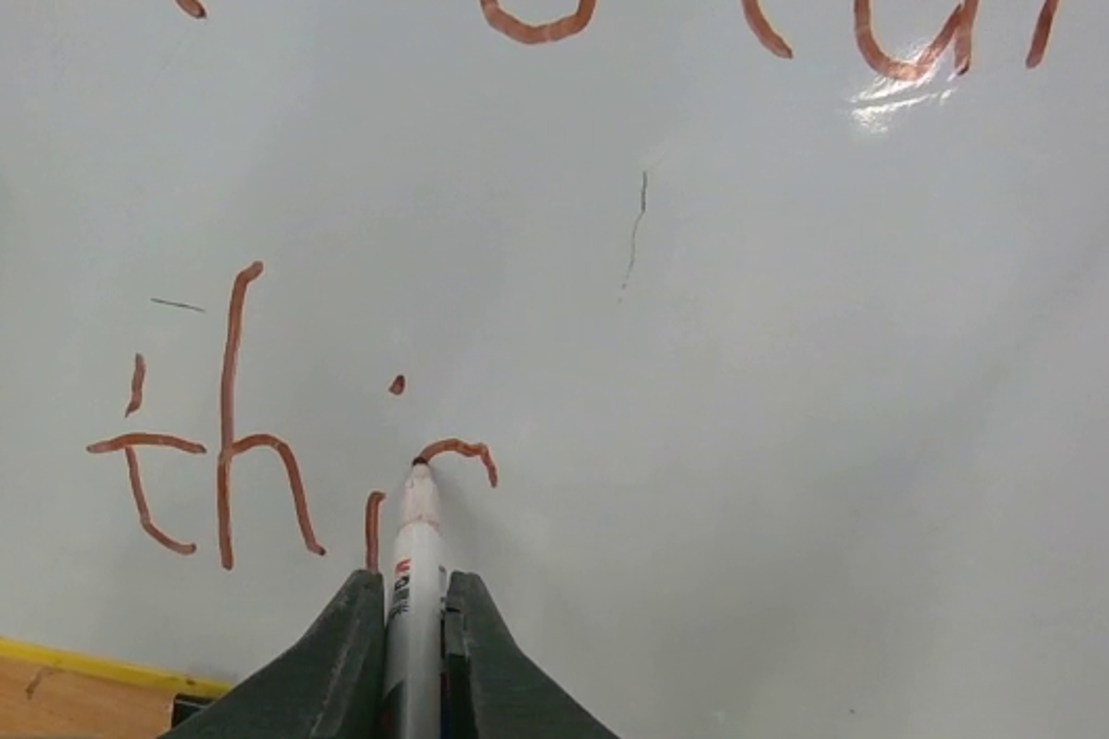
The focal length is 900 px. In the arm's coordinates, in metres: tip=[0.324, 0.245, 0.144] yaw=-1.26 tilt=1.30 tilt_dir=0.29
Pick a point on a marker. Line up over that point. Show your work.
Marker: pixel (410, 650)
Spot straight below the gripper: (403, 725)
Offset right in the picture ≈ -0.003 m
Offset up in the picture ≈ -0.015 m (as if seen from straight overhead; perspective puts the point's pixel above the landing spot)
Picture right, in the arm's axes = (cos(yaw), sin(yaw)) = (cos(-1.26), sin(-1.26)) = (0.306, -0.952)
Picture up, in the arm's axes = (-sin(yaw), cos(yaw)) = (0.952, 0.306)
Move = offset right × picture right + offset up × picture up = -0.003 × (0.306, -0.952) + (-0.015) × (0.952, 0.306) = (-0.015, -0.002) m
New position = tip + move = (0.324, 0.245) + (-0.015, -0.002) = (0.309, 0.243) m
Length of the move = √((-0.015)² + (-0.002)²) = 0.015 m
Lined up before moving (within 0.02 m)? 0.015 < 0.02, so yes
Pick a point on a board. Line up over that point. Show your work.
Board: pixel (842, 274)
Spot straight below the gripper: (403, 725)
Offset right in the picture ≈ 0.076 m
Offset up in the picture ≈ 0.061 m
Picture right, in the arm's axes = (cos(yaw), sin(yaw)) = (cos(-1.26), sin(-1.26)) = (0.306, -0.952)
Picture up, in the arm's axes = (-sin(yaw), cos(yaw)) = (0.952, 0.306)
Move = offset right × picture right + offset up × picture up = 0.076 × (0.306, -0.952) + 0.061 × (0.952, 0.306) = (0.081, -0.054) m
New position = tip + move = (0.324, 0.245) + (0.081, -0.054) = (0.405, 0.191) m
Length of the move = √(0.081² + (-0.054)²) = 0.097 m
Lined up before moving (within 0.02 m)? 0.097 ≥ 0.02, so no
